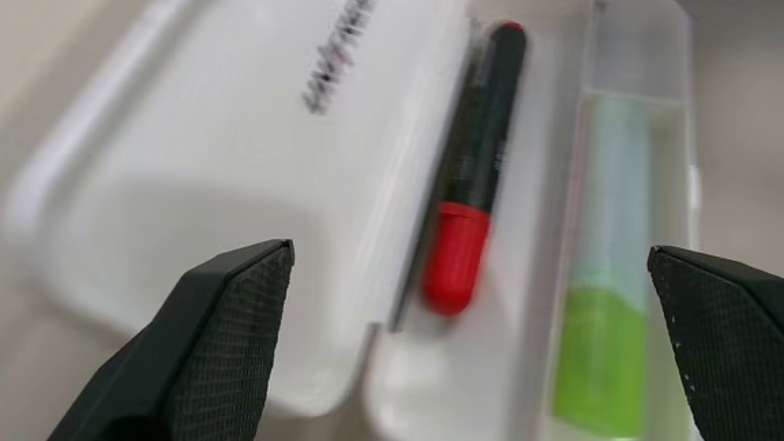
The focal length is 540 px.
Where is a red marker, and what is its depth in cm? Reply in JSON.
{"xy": [453, 268], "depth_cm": 17.3}
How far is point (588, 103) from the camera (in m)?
0.201
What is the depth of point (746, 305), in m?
0.072
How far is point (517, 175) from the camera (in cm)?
19.4
